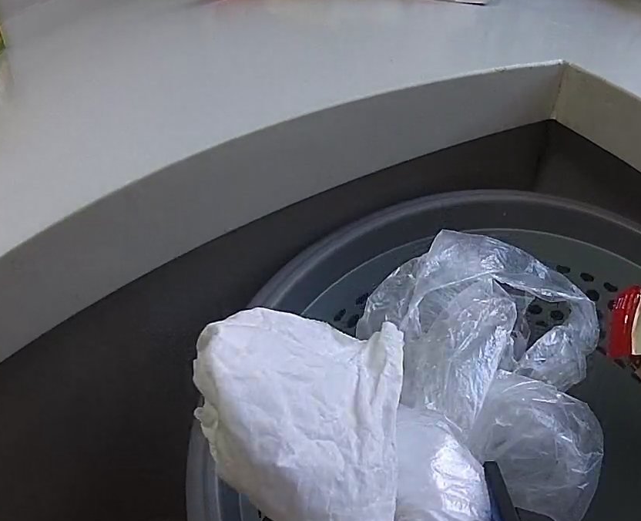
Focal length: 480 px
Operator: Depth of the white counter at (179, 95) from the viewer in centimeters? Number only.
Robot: 19.2
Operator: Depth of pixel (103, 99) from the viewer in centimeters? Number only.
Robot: 21.0
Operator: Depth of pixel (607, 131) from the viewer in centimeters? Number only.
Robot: 20.5
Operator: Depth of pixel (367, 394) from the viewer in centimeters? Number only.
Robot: 8.6
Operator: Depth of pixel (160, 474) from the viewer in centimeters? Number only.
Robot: 23.4
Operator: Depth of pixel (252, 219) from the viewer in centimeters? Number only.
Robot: 17.9
